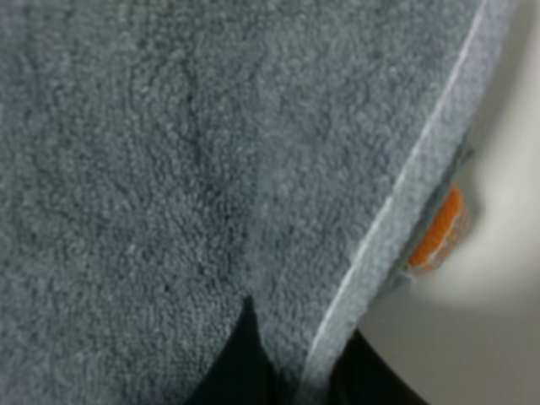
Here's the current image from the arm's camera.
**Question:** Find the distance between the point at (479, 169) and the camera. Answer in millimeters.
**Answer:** Along the camera's viewing axis, the point at (479, 169) is 115 millimeters out.

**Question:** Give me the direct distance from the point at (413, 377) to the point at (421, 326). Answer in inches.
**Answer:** Straight-line distance, the point at (413, 377) to the point at (421, 326): 0.6 inches.

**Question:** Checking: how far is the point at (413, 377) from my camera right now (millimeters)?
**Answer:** The distance from the camera to the point at (413, 377) is 136 millimeters.

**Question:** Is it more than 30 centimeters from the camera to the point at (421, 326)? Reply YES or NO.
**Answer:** NO

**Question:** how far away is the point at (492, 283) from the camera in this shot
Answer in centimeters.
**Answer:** Looking through the camera, the point at (492, 283) is about 12.5 centimeters away.

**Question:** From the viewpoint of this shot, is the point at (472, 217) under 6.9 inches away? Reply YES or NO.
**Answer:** YES

